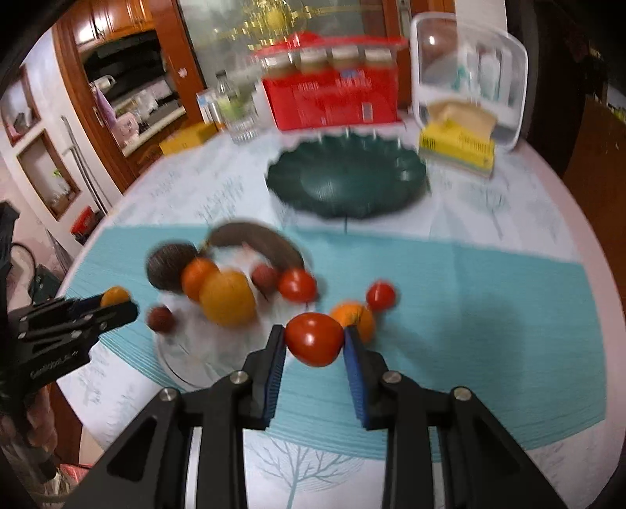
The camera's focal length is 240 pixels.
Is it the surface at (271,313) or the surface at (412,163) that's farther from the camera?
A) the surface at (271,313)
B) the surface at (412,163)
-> B)
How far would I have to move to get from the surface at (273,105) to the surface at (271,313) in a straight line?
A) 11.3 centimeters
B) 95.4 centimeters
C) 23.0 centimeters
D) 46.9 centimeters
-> D)
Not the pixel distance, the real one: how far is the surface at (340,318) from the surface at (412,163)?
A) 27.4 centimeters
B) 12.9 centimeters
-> A)
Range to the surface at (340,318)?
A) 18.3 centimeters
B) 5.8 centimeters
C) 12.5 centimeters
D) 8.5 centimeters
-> A)
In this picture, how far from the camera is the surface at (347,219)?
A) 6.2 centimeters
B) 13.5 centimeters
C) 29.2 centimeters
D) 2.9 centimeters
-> C)
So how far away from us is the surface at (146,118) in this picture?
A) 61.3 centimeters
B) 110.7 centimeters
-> B)
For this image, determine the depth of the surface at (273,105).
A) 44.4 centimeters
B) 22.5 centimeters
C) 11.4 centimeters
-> A)
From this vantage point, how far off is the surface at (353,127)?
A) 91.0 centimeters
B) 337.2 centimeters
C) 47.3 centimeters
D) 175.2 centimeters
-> C)
